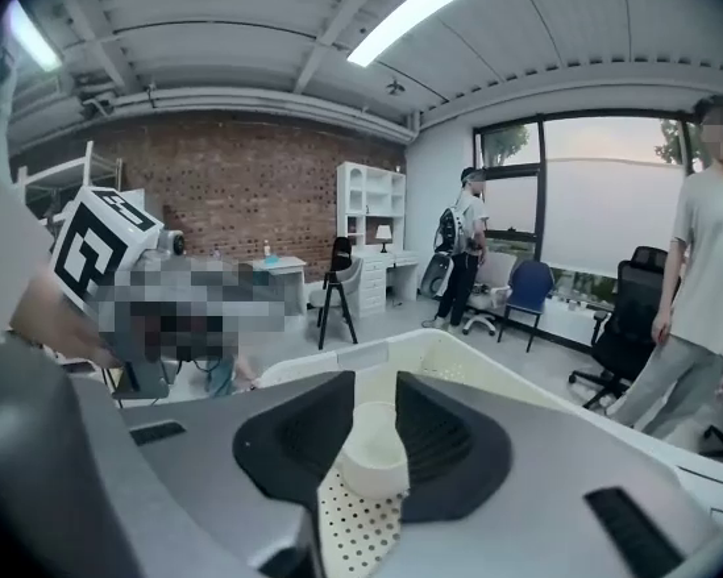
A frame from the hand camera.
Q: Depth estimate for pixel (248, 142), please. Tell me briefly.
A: Somewhere near 1.82 metres.
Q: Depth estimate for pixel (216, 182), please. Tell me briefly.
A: Somewhere near 1.79 metres.
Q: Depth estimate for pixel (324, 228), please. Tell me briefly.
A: Somewhere near 2.60 metres.
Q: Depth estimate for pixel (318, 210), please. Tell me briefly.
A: Somewhere near 2.48 metres.
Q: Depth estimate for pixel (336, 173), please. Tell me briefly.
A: Somewhere near 2.45 metres.
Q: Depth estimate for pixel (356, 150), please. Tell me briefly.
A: Somewhere near 2.48 metres.
